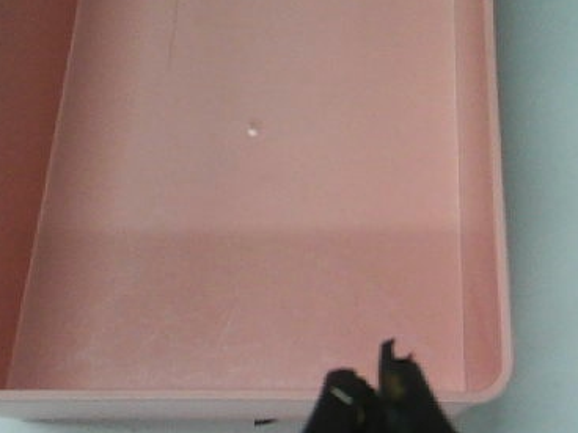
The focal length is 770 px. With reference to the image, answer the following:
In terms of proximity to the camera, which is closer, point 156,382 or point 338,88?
point 156,382

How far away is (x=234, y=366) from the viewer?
1.230ft

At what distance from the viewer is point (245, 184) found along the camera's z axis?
0.412 meters

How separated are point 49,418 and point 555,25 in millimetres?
332

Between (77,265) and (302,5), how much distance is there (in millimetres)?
192

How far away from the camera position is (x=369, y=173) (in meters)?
0.404

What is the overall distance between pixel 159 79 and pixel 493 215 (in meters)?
0.236

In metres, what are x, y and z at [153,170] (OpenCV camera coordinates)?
(-0.072, -0.025, 0.423)

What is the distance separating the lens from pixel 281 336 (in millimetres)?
377

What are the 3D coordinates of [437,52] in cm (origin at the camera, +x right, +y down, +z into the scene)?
(8.3, -9.2, 42.6)

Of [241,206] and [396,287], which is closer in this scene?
[396,287]

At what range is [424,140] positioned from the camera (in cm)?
40.7

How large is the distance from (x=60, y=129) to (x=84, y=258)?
7.9cm

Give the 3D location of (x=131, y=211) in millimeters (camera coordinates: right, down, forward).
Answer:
(-82, -3, 416)

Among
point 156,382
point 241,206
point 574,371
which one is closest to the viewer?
point 574,371

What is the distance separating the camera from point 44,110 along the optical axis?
43.1cm

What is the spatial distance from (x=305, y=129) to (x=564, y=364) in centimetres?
18.0

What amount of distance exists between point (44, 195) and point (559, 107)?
0.279 metres

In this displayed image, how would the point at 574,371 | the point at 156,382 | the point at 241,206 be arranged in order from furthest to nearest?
the point at 241,206, the point at 156,382, the point at 574,371

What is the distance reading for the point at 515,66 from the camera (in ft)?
1.370

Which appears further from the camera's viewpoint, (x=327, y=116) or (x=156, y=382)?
(x=327, y=116)

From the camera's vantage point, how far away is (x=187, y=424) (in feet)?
1.211

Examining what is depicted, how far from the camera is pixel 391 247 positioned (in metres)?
0.387
